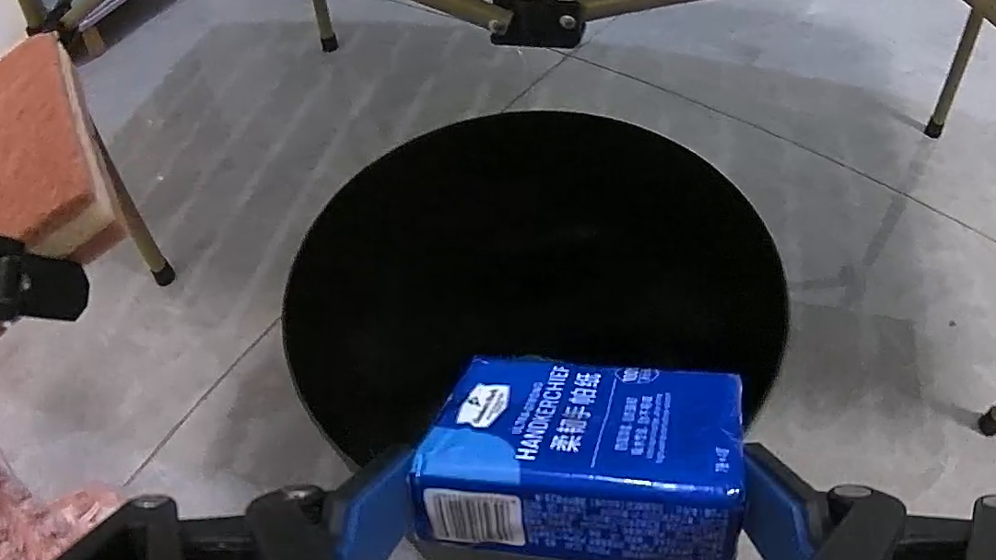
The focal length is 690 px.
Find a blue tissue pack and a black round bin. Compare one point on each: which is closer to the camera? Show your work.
Blue tissue pack: pixel (556, 460), depth ≈ 13.0 cm
Black round bin: pixel (536, 232), depth ≈ 40.9 cm
Compare the depths: 13.0 < 40.9
Closer: blue tissue pack
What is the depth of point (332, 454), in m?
0.52
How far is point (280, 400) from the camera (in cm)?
55.2
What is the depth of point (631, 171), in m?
0.36
